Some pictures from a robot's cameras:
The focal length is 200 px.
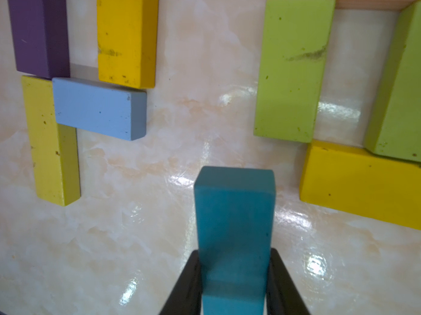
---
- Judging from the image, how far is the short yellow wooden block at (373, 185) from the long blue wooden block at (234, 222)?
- From the short yellow wooden block at (373, 185) to the long blue wooden block at (234, 222) it is 7.5 centimeters.
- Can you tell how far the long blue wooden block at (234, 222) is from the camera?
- Measured from the camera, the long blue wooden block at (234, 222) is 7.5 centimeters away.
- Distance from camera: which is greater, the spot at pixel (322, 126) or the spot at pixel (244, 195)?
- For the spot at pixel (322, 126) versus the spot at pixel (244, 195), the deeper object is the spot at pixel (322, 126).
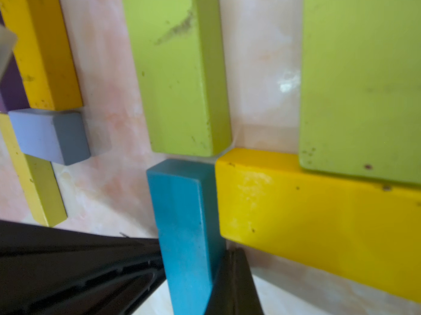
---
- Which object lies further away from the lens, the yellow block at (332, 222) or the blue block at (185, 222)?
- Comparing how far the yellow block at (332, 222) and the blue block at (185, 222) are from the camera, the farther is the blue block.
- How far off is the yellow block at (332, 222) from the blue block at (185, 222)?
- The segment joining the blue block at (185, 222) and the yellow block at (332, 222) has a length of 5.5 centimeters.
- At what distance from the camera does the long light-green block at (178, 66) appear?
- From where the picture was taken, the long light-green block at (178, 66) is about 6.8 centimeters away.
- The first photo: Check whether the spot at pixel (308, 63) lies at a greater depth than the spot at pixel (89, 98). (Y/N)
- N.
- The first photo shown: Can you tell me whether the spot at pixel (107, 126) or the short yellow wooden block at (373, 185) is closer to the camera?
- When the spot at pixel (107, 126) and the short yellow wooden block at (373, 185) are compared by distance to the camera, the closer is the short yellow wooden block at (373, 185).
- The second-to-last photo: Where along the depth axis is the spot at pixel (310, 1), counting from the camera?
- The spot at pixel (310, 1) lies at roughly 8.4 centimeters from the camera.
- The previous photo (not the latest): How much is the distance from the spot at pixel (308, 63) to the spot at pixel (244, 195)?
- The distance separating the spot at pixel (308, 63) and the spot at pixel (244, 195) is roughly 6.7 centimeters.
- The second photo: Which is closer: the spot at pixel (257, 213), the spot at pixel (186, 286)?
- Of the spot at pixel (257, 213) and the spot at pixel (186, 286), nearest the camera position is the spot at pixel (257, 213).
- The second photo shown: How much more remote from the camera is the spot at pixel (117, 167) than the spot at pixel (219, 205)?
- The difference in camera distance, the spot at pixel (117, 167) minus the spot at pixel (219, 205), is 5.6 centimeters.
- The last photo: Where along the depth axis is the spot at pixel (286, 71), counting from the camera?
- The depth of the spot at pixel (286, 71) is 6.5 centimeters.
